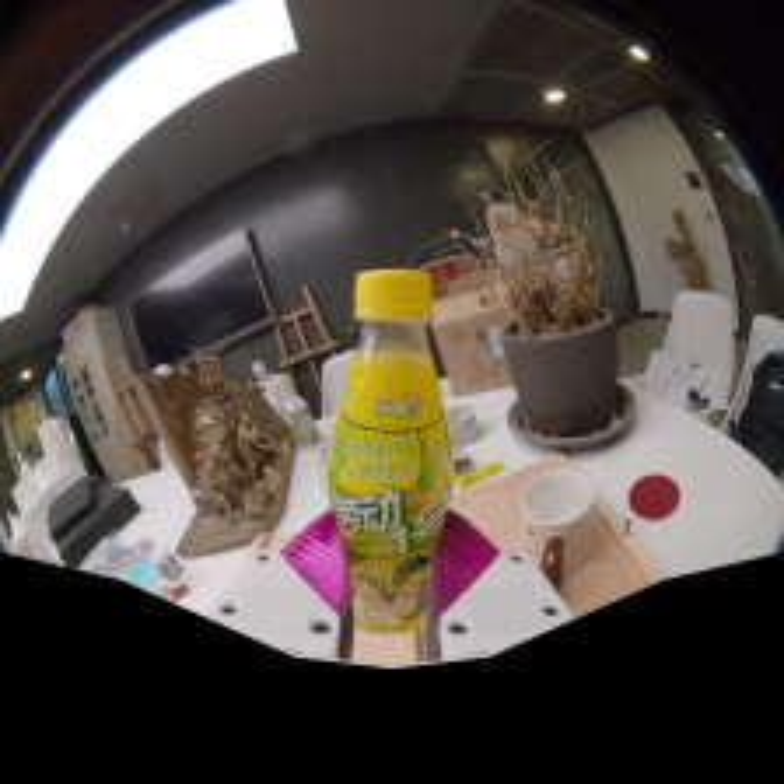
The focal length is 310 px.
The bottle at (390, 460): how wide? A rough figure will do.

Something like 4 centimeters.

Next: the small cup at (561, 505) or the bottle at (390, 460), which is closer to the camera?

the bottle

What is the true 3D distance from the small cup at (561, 505) to the bottle at (390, 460)? A rough figure will do.

My estimate is 32 centimeters.

